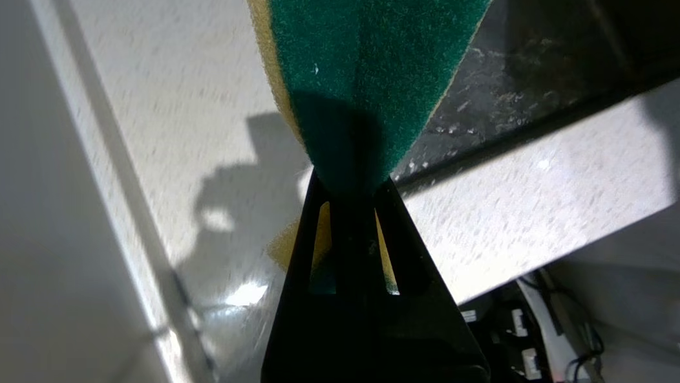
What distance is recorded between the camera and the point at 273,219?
356 millimetres

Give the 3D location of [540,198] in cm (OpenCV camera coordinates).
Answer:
(17.3, 0.6, 37.8)

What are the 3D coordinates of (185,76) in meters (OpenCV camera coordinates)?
(-0.138, -0.102, 0.361)

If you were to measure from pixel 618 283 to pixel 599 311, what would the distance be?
157 mm

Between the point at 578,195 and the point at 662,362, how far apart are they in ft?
2.54

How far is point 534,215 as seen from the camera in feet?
1.24

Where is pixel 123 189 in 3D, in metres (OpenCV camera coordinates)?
(-0.167, -0.001, 0.313)

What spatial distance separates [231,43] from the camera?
368 millimetres

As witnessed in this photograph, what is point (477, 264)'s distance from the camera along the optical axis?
0.37 meters

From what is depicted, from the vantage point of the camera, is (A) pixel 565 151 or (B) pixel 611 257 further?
(B) pixel 611 257

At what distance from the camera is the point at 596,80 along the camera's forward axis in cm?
40.3

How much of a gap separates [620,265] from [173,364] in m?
0.94

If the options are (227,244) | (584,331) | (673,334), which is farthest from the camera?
(584,331)

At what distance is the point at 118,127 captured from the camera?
35.0cm

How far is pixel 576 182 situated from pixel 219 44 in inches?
13.32

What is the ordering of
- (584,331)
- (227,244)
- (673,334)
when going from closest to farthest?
(227,244) → (673,334) → (584,331)

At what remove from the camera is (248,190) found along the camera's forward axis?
0.36 meters

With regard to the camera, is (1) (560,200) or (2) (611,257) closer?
(1) (560,200)

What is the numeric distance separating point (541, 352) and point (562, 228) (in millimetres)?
805

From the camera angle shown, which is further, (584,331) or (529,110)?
(584,331)

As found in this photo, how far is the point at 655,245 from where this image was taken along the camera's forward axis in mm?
793

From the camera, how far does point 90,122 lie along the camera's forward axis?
0.31 metres

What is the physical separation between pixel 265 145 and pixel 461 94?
0.622 ft
